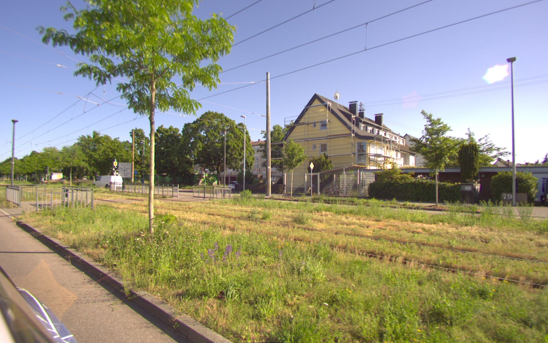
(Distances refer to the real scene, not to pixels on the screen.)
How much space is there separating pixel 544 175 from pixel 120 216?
26.5 m

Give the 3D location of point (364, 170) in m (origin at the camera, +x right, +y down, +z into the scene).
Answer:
(9.45, 0.02, 28.43)

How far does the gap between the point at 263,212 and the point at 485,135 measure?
3165 cm

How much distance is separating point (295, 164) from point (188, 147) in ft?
81.5

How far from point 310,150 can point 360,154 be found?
6.22m

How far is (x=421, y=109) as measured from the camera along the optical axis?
55.3ft

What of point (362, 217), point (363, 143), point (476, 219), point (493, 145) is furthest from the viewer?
point (493, 145)

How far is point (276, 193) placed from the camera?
29.6 m

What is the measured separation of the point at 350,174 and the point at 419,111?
11519 millimetres

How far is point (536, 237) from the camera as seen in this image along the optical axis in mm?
6530

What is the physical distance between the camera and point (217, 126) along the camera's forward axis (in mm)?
44876

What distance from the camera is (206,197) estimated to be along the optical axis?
20.5 m

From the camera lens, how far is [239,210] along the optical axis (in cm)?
1217

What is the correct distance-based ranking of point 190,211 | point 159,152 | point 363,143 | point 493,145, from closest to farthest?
point 190,211 → point 363,143 → point 493,145 → point 159,152

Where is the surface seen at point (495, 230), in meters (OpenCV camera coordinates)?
(5.70, 1.46, 7.19)

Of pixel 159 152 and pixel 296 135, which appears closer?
pixel 296 135

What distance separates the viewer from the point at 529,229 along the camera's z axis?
24.7ft

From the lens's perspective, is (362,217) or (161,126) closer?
(362,217)

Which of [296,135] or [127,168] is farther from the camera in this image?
[127,168]

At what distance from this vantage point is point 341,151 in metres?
32.7

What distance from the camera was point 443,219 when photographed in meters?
9.10

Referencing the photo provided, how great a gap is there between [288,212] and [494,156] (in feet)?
108

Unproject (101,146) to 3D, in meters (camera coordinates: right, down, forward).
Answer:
(-31.65, -4.45, 53.56)
